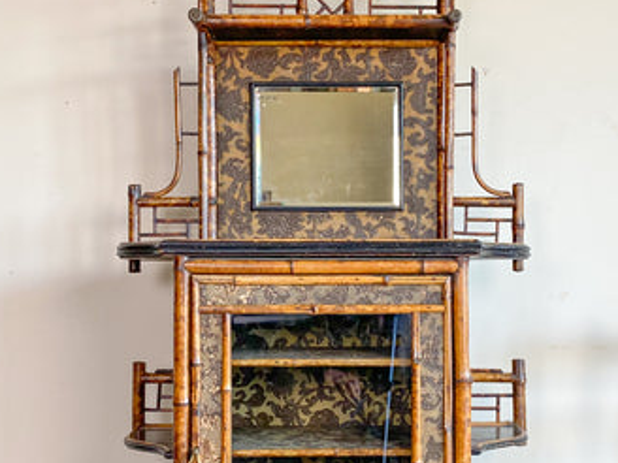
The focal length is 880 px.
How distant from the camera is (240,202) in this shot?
6.94ft

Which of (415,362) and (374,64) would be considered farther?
(374,64)

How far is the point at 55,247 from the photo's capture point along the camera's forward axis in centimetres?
243

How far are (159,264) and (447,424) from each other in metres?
1.00

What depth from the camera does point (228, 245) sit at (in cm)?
177

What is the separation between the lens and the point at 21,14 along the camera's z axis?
8.12 ft

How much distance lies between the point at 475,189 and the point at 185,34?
2.88ft

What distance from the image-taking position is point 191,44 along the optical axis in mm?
2435

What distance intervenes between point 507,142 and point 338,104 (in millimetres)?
531

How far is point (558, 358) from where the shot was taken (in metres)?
2.33

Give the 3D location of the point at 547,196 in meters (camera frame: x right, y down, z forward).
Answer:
(0.65, -0.09, 2.36)

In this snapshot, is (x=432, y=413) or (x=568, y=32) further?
(x=568, y=32)

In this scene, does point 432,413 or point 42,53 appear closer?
point 432,413

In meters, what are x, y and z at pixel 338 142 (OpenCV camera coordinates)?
(0.07, -0.21, 2.13)

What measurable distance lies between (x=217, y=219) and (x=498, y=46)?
913 mm

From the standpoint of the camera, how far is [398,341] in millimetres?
1781

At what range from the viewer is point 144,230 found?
2.37 meters

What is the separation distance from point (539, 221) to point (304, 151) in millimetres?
698

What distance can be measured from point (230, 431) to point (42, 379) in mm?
819

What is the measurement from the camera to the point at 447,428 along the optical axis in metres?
1.76

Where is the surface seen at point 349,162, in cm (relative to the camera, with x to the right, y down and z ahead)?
(10, -16, 212)
